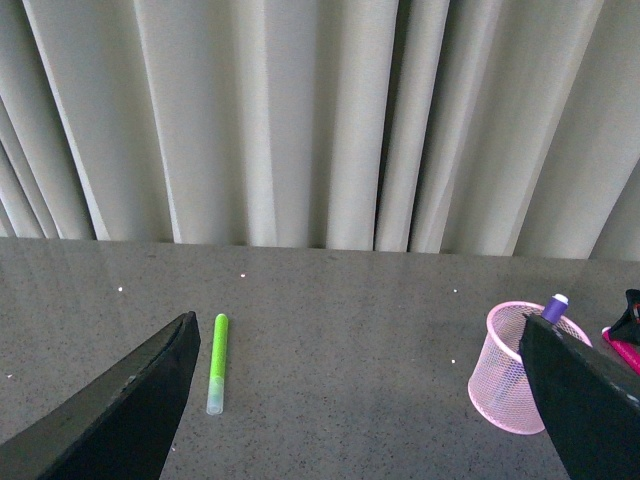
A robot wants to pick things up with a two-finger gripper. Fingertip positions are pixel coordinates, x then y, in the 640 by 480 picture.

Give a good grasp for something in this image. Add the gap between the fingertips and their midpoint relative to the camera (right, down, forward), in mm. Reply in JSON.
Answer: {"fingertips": [[202, 362], [236, 360]], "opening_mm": 37, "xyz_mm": [-112, 130, 445]}

